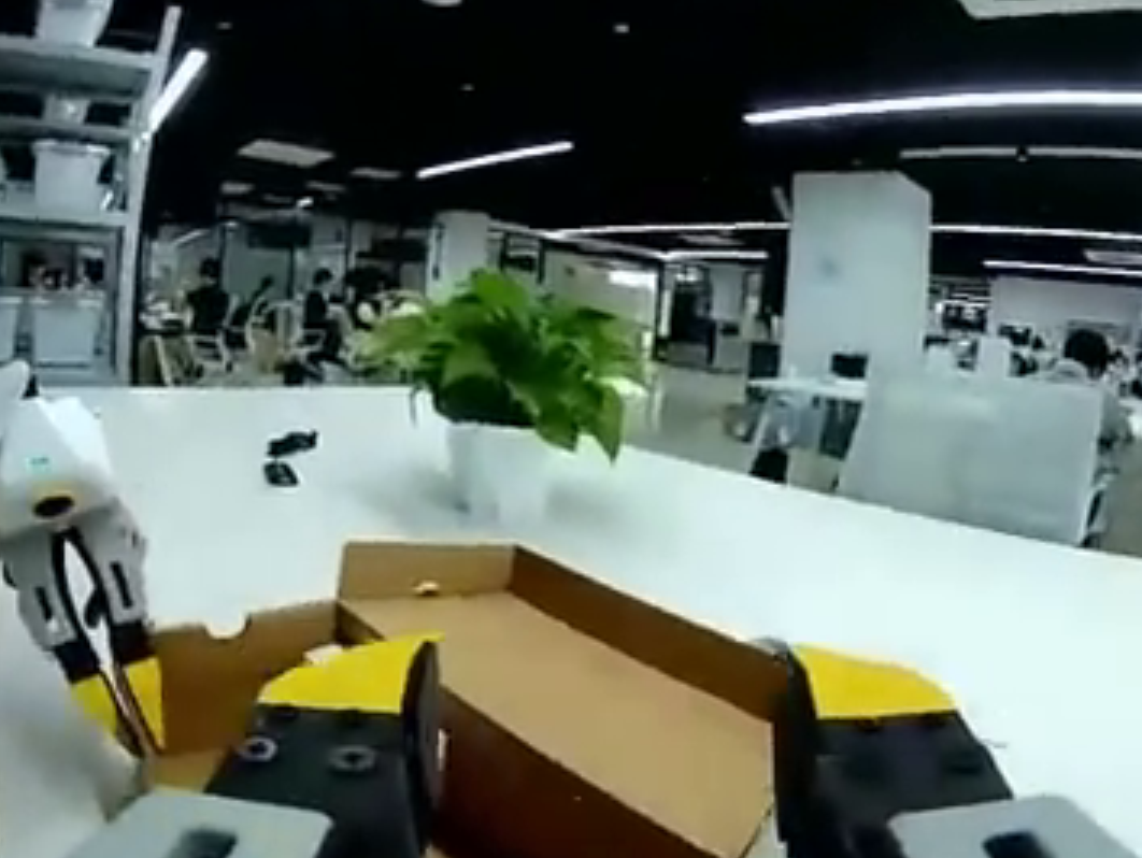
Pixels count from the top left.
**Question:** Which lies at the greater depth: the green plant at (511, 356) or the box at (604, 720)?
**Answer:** The green plant

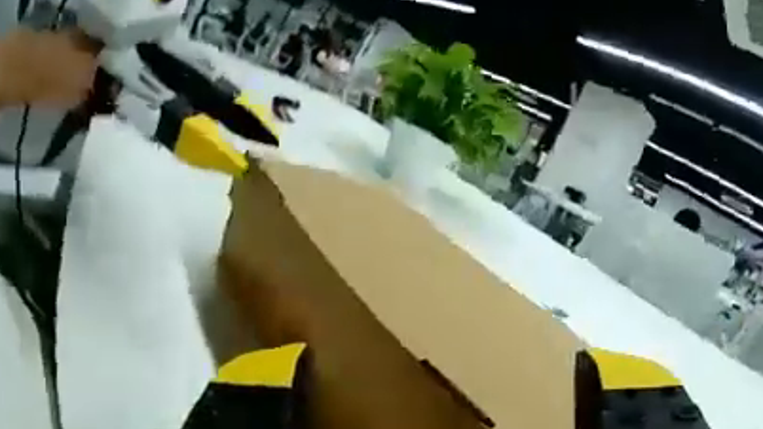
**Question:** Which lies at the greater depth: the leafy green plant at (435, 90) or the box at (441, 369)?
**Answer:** The leafy green plant

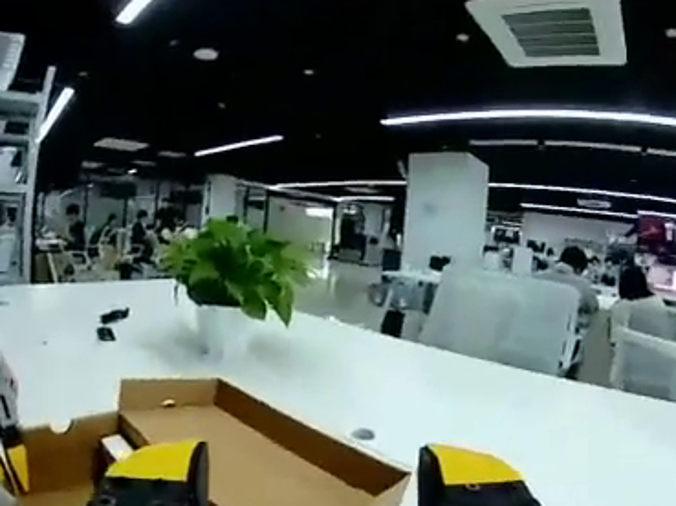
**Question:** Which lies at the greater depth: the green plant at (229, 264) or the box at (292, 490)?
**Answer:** The green plant

